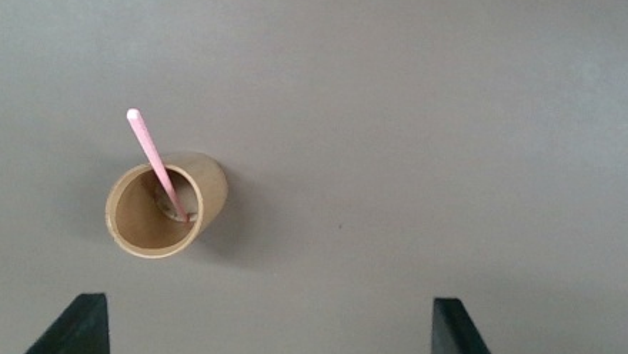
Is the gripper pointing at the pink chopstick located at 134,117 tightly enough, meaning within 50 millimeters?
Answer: Nope.
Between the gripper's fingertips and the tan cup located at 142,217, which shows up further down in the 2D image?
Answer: In the 2D image, the gripper's fingertips appear further down.
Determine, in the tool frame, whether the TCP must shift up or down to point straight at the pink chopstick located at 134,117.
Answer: Move the gripper up.
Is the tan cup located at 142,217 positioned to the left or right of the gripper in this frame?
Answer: Left, as far as I can tell.
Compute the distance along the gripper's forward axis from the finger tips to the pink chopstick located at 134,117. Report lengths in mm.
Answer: Roughly 198 millimeters.
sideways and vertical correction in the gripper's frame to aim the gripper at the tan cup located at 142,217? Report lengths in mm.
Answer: Go 140 millimeters left and 77 millimeters down.
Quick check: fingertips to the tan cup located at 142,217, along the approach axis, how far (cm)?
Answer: It's 33.1 centimeters.
